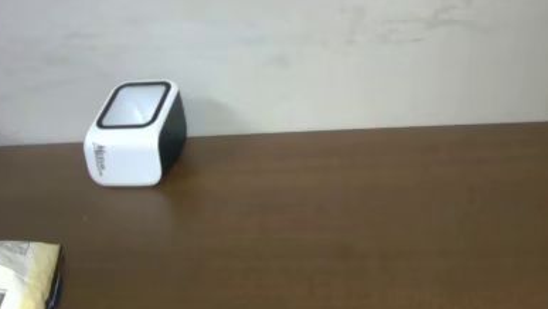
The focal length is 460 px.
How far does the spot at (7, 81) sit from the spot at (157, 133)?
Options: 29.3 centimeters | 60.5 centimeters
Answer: 29.3 centimeters
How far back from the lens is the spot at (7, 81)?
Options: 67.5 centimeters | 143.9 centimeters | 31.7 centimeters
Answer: 67.5 centimeters
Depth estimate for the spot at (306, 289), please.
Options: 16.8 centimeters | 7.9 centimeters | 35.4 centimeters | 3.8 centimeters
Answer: 35.4 centimeters
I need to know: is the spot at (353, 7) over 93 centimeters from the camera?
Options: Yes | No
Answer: No
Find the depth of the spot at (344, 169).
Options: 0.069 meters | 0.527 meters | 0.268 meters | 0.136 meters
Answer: 0.527 meters
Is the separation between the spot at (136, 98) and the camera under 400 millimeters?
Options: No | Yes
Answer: No
